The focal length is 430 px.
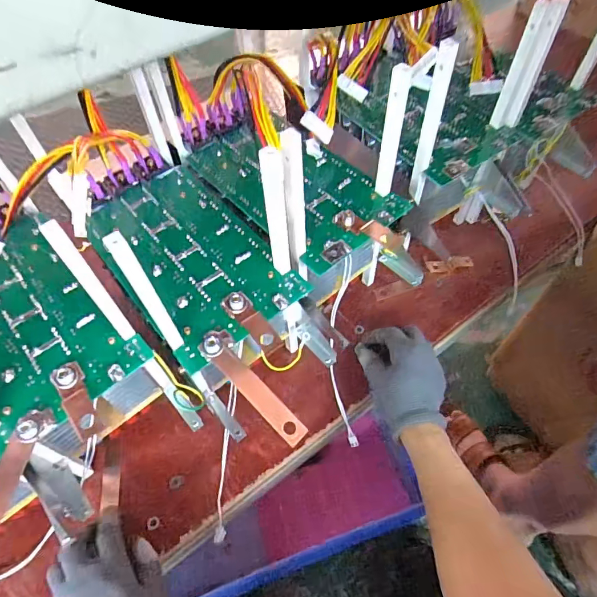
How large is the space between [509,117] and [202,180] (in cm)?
36.2

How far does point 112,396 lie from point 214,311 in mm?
161

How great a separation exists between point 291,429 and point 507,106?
1.407ft

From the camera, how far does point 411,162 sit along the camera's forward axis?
0.48m

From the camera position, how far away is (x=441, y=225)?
65.9 centimetres

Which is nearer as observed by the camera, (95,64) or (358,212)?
(95,64)

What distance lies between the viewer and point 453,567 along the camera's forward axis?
35.6 cm

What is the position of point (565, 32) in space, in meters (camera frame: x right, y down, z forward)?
(0.327, -0.325, 0.525)

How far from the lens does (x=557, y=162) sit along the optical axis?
0.62 metres

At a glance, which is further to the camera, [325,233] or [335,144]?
[335,144]

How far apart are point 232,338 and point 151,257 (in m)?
0.13

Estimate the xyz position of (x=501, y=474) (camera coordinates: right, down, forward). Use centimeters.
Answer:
(34.9, 30.2, 73.5)

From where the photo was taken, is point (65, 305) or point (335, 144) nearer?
point (65, 305)

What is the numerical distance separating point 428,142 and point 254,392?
311mm

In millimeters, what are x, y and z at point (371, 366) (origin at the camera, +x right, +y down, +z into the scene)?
(81, 76, 475)

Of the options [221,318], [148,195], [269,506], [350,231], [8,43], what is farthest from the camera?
[269,506]

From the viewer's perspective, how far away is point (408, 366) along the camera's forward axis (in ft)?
1.50

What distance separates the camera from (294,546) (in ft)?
2.62

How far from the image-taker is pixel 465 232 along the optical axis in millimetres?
633

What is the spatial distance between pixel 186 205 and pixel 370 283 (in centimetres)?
25.9

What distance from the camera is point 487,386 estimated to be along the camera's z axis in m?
0.95

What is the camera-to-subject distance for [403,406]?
0.43m

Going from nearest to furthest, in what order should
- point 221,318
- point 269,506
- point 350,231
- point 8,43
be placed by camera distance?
point 8,43, point 221,318, point 350,231, point 269,506
